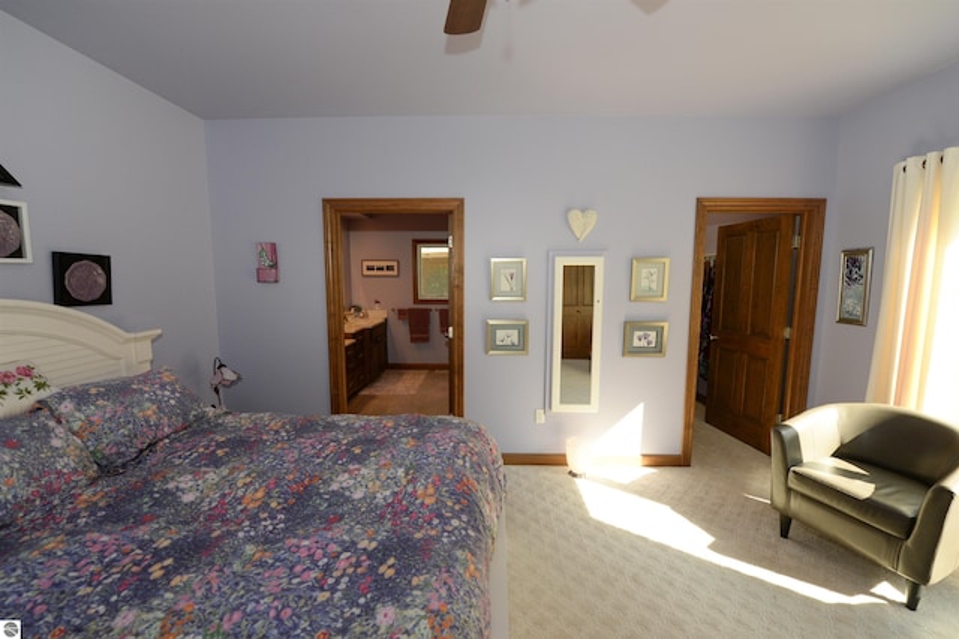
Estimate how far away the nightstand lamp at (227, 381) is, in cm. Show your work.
Opposite edges: (219, 357), (219, 408)
Actual size ≈ 37.1 cm
Size in pixels = 408 − 357 = 51 px
Focal length ≈ 390 px
Distance from the camera = focal length × actual size ÷ size in pixels = 390 × 37.1 ÷ 51 = 283.7 cm
